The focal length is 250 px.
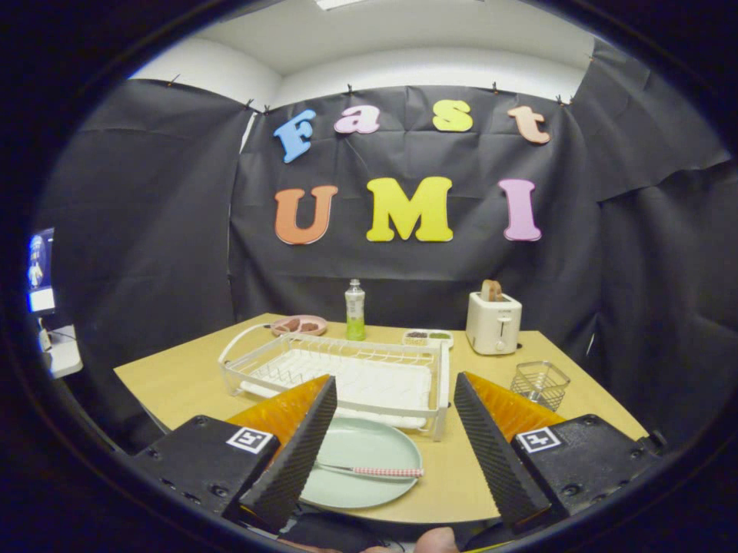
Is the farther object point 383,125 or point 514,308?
point 383,125

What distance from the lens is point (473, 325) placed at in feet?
2.206

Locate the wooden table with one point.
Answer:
[176,376]

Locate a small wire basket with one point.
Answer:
(540, 384)

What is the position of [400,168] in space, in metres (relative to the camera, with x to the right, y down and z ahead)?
(0.124, -0.534, 0.966)

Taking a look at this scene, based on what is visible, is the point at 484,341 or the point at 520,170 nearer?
the point at 484,341

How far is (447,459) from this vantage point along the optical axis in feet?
0.710

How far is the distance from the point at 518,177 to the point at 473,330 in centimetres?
77.6

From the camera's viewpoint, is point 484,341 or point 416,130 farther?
point 416,130

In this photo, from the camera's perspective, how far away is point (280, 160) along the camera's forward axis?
108.0 cm

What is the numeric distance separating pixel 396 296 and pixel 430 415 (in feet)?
2.369

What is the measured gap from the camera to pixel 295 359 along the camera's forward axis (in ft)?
1.860

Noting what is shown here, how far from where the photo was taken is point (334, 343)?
0.595m

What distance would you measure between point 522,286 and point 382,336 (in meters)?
0.601

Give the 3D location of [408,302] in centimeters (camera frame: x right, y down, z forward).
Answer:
(15.5, 11.6, 96.5)

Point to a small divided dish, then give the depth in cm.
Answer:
[427, 336], 76.1 cm

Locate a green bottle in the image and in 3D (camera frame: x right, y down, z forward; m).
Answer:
(355, 310), at (-0.042, 0.120, 0.755)

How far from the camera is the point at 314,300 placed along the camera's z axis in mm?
1057

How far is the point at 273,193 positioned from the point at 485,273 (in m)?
1.054

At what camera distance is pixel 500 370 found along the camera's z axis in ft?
1.556

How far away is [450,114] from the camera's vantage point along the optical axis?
895 millimetres

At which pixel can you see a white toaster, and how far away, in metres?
(492, 323), 0.581 metres

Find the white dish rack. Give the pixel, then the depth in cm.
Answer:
(338,369), 52.7 cm
